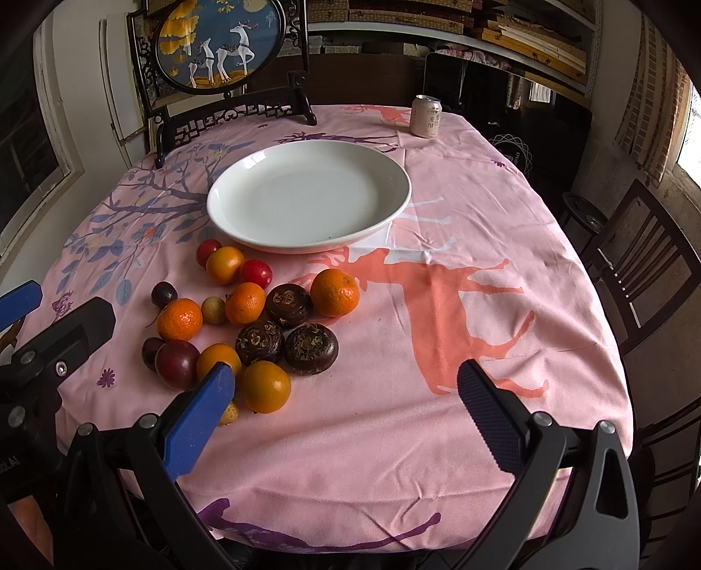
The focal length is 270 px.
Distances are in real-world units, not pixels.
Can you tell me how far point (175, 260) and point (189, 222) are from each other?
0.073 meters

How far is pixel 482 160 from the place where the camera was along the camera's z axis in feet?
1.390

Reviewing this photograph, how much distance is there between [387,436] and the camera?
0.540 ft

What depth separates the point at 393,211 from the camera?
0.912ft

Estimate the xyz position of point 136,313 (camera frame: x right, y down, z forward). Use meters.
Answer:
(-0.228, 0.029, 0.226)

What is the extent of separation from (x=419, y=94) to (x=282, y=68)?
650 mm

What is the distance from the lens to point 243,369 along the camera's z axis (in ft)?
0.624

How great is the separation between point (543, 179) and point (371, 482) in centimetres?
157.5

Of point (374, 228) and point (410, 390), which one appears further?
point (374, 228)

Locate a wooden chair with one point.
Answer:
(644,262)

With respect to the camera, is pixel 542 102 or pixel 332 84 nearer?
pixel 332 84

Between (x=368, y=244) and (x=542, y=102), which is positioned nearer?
(x=368, y=244)

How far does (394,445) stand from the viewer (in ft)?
0.525

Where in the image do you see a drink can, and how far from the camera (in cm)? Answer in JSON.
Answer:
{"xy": [426, 116], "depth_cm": 46.2}

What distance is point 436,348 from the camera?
0.698 feet

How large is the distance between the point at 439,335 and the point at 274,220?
22.2 centimetres

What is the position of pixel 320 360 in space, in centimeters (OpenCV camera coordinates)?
(-1.9, 5.3, 19.0)

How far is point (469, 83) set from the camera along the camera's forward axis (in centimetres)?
217.8

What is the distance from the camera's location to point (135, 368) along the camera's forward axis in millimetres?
188
